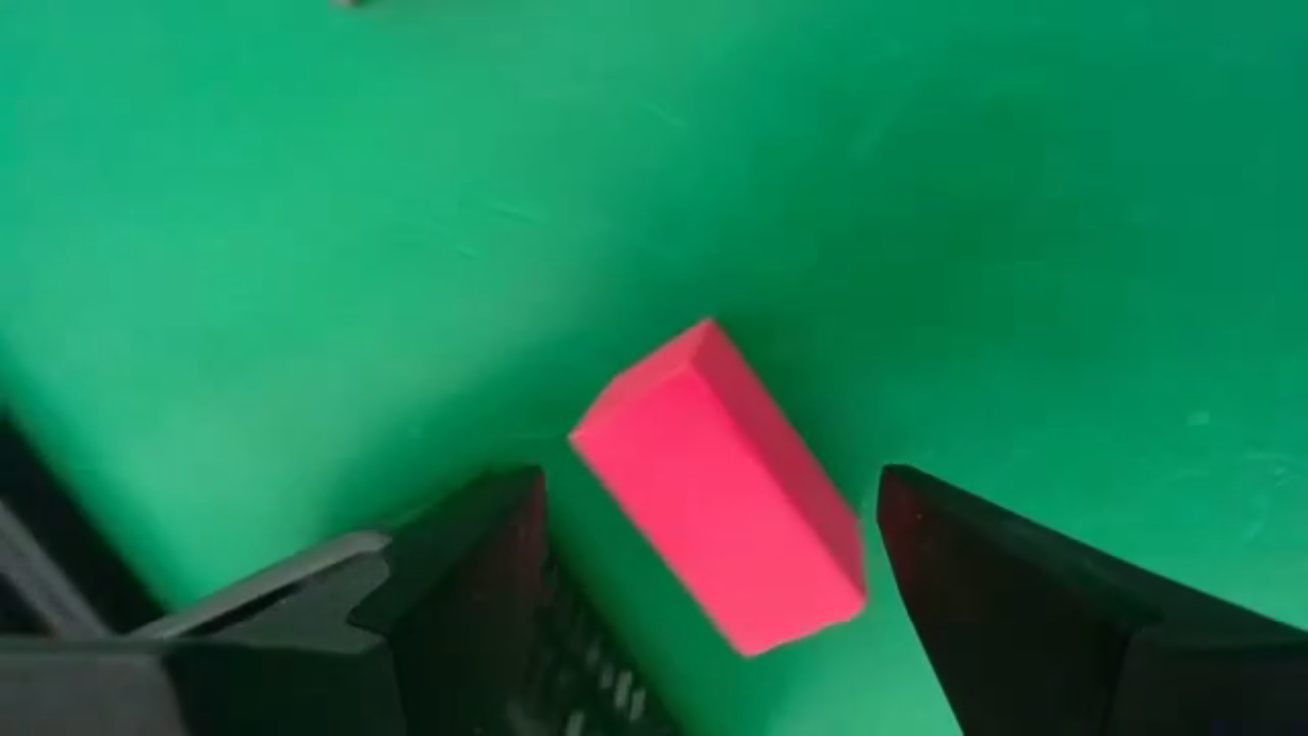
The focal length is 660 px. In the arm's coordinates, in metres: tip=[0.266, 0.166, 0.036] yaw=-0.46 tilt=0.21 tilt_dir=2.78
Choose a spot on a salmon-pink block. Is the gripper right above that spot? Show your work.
Salmon-pink block: pixel (687, 442)
Spot straight below the gripper: (729, 452)
Offset right in the image ≈ -0.008 m
Offset up in the image ≈ 0.002 m
Image right, in the arm's axes = (cos(yaw), sin(yaw)) = (cos(-0.46), sin(-0.46)) = (0.896, -0.444)
Image up, in the arm's axes = (-sin(yaw), cos(yaw)) = (0.444, 0.896)
Move = offset right * image right + offset up * image up = -0.008 * (0.896, -0.444) + 0.002 * (0.444, 0.896) = (-0.006, 0.005) m
Target = tip + move = (0.266, 0.166) + (-0.006, 0.005) = (0.260, 0.171) m
Distance to move = sqrt((-0.006)^2 + 0.005^2) = 0.008 m
Lined up (within 0.02 m)? 0.008 < 0.02, so yes
